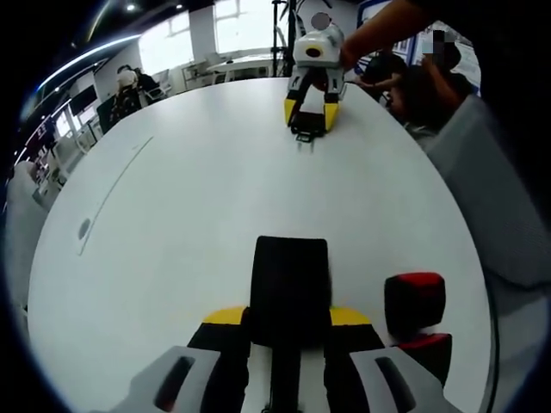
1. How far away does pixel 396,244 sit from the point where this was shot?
15.1 centimeters
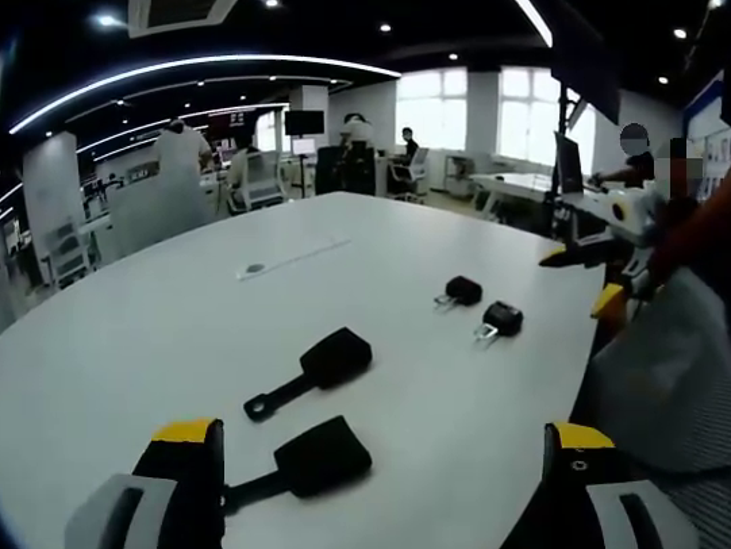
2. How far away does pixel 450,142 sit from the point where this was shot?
453.5 centimeters
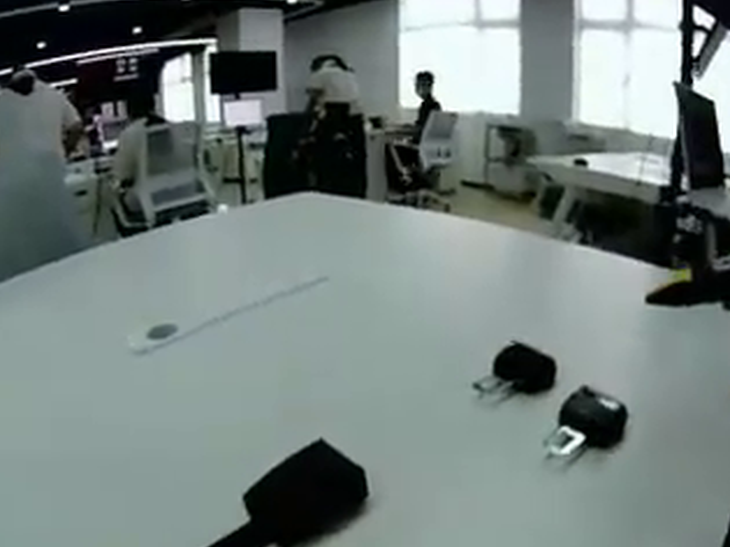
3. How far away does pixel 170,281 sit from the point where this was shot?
74.3 centimeters
